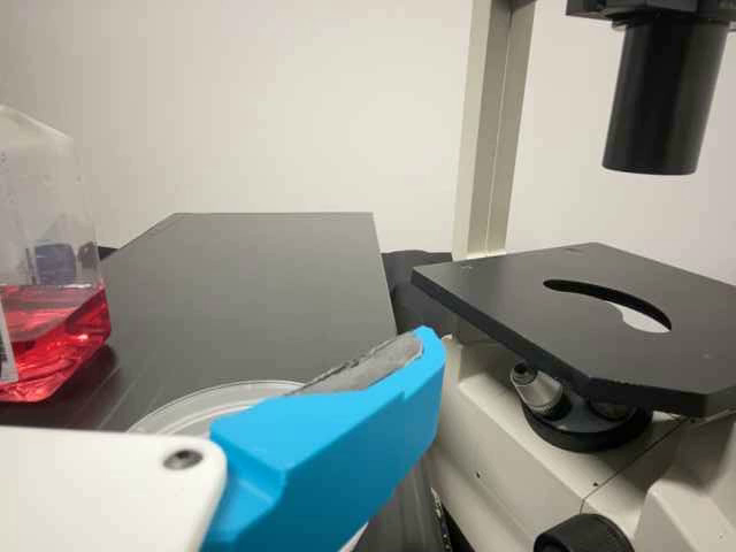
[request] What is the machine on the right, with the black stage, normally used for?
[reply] It is a microscope, used for looking at very small things such as cells.
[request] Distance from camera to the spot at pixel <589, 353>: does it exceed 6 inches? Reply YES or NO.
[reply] YES
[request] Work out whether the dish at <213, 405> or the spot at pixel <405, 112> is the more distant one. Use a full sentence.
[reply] For the dish at <213, 405> versus the spot at pixel <405, 112>, the deeper object is the spot at pixel <405, 112>.
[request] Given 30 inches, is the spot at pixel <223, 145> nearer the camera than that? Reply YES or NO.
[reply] NO
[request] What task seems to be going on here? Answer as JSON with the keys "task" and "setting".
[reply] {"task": "handling lab items near a microscope, possibly a round clear dish", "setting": "laboratory"}
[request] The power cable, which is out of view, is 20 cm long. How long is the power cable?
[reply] 20 cm.
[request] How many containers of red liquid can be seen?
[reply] There is one container of red liquid.
